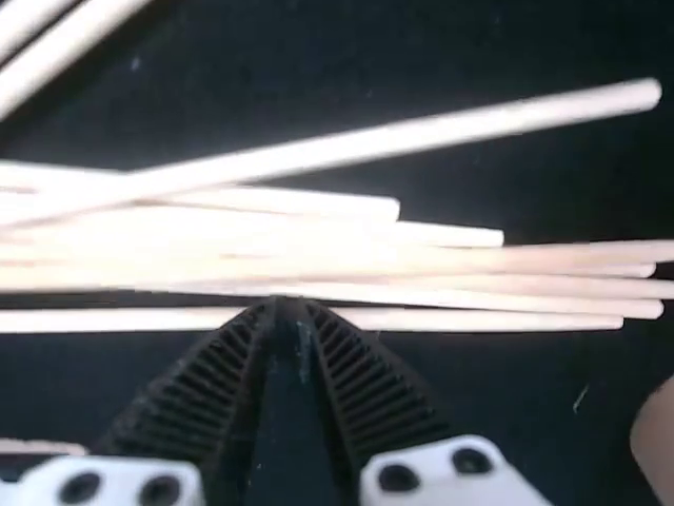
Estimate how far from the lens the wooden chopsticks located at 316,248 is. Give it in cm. 12.2cm
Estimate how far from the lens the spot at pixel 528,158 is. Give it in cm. 11.5cm
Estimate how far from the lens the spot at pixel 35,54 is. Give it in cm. 10.1cm
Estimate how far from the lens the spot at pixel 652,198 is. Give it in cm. 12.1cm
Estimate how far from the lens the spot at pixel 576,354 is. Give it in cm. 14.1cm
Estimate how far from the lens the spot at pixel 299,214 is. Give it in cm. 11.9cm
